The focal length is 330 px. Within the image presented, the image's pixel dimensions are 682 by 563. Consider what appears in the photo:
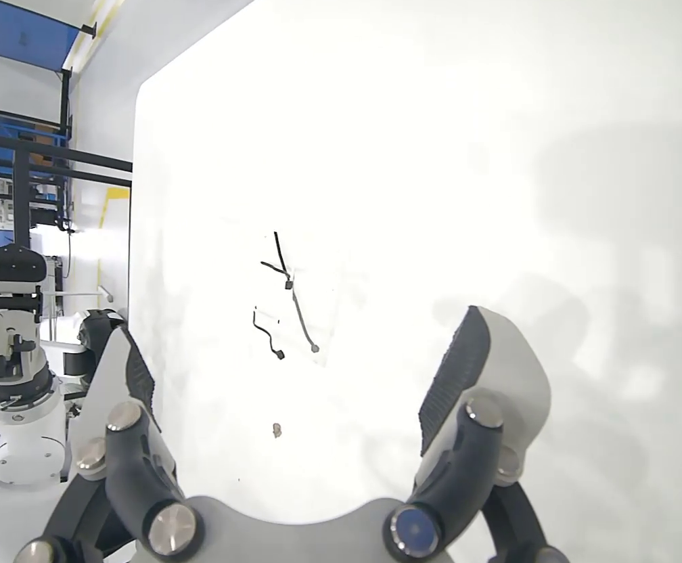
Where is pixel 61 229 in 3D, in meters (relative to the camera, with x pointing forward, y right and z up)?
(2.842, -2.685, 0.497)

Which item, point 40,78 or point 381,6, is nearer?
point 381,6

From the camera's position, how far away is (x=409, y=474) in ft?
0.605

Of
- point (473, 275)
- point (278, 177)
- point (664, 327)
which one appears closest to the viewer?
point (664, 327)

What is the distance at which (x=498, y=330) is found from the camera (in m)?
0.093

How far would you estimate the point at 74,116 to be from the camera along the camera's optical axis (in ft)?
9.432

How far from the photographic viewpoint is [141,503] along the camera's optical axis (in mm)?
57

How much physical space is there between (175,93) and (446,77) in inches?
13.93

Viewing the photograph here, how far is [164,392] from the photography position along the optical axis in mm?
423

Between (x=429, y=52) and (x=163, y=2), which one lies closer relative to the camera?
(x=429, y=52)

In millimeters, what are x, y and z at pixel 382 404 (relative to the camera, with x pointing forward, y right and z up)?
(197, 24, -74)

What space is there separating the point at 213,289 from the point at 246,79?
20.1cm

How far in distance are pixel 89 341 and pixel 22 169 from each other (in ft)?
5.089

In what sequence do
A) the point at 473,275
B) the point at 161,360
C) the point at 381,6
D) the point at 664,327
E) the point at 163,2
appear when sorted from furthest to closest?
the point at 163,2 > the point at 161,360 > the point at 381,6 > the point at 473,275 > the point at 664,327

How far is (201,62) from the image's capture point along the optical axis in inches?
13.28

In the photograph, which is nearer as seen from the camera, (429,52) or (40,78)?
(429,52)

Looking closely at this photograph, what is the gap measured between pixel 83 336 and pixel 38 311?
6.433ft

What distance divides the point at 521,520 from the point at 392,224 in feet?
0.480

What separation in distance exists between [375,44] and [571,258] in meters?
0.164

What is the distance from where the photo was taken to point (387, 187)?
0.194 m

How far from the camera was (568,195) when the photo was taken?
138 millimetres

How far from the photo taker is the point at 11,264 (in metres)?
0.294

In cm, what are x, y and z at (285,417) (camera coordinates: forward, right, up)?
(25.6, -4.5, -11.0)
